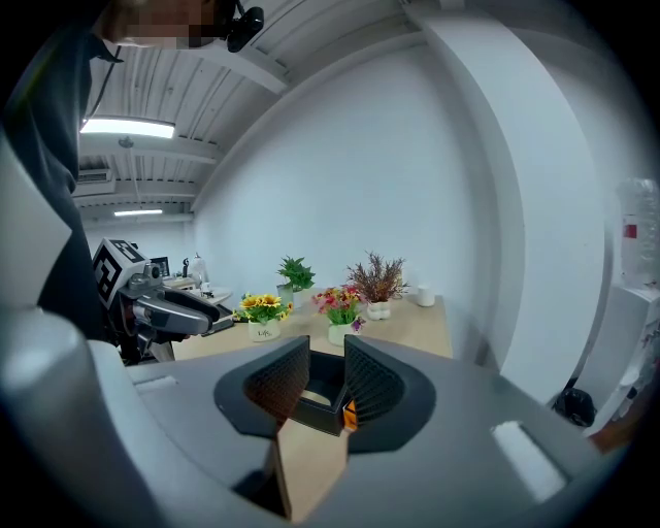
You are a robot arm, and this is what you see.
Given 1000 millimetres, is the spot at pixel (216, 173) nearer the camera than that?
No.
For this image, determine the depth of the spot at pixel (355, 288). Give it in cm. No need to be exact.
~52 centimetres.
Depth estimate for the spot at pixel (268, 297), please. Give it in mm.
~575 millimetres.
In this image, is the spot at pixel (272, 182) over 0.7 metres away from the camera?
Yes.
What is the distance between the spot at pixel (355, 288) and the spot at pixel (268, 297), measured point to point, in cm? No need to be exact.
~33 centimetres.
